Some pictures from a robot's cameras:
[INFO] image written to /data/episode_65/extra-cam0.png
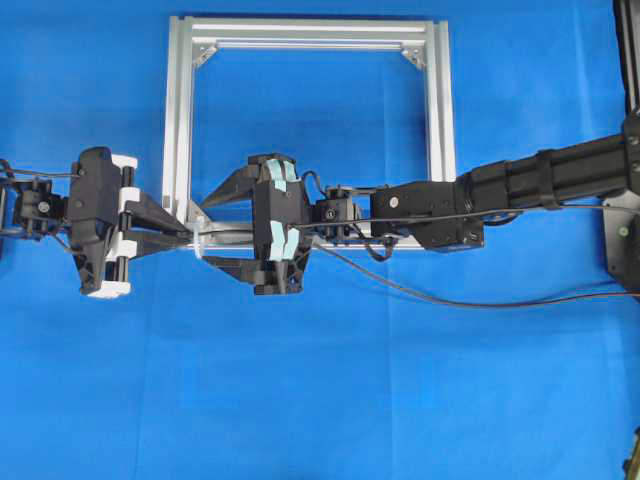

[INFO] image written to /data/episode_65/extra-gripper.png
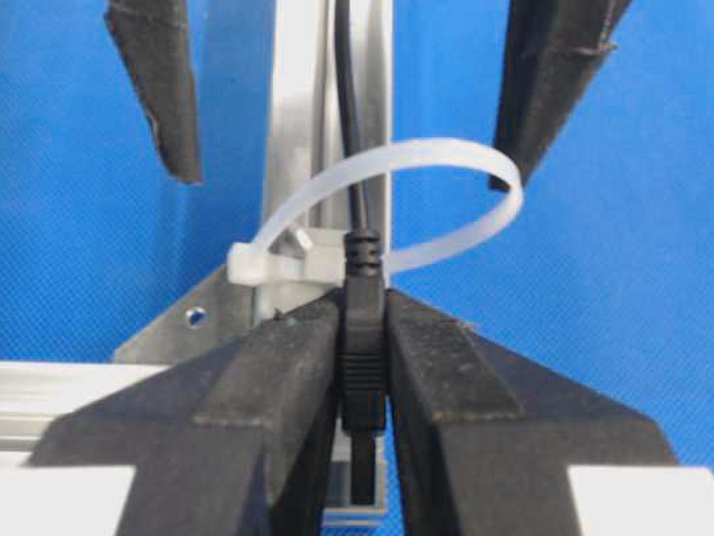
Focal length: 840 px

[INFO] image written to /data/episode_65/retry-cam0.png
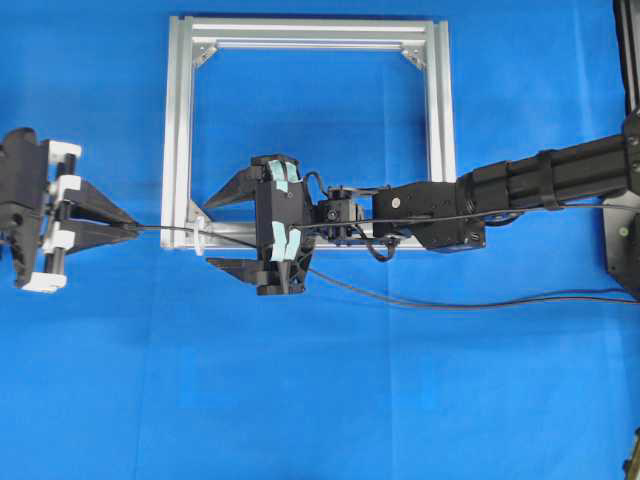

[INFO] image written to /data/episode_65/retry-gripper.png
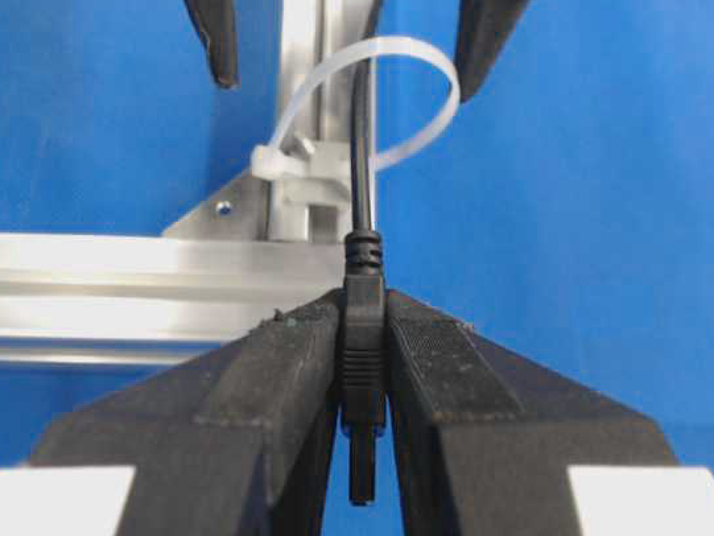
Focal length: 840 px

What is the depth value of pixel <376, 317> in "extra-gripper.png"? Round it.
14 centimetres.
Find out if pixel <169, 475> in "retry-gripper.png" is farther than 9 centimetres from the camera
No.
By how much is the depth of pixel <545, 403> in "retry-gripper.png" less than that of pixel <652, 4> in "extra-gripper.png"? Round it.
17 centimetres.
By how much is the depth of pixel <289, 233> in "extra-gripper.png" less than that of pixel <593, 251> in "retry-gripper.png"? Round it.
9 centimetres.
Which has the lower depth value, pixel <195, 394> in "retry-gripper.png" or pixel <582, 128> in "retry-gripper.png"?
Pixel <195, 394> in "retry-gripper.png".
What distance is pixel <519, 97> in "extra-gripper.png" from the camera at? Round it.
15 centimetres.
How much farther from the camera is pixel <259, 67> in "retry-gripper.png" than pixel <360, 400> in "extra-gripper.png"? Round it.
15 centimetres.
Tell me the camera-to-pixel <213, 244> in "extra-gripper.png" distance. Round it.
21 centimetres.
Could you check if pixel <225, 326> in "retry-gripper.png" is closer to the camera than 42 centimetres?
Yes.
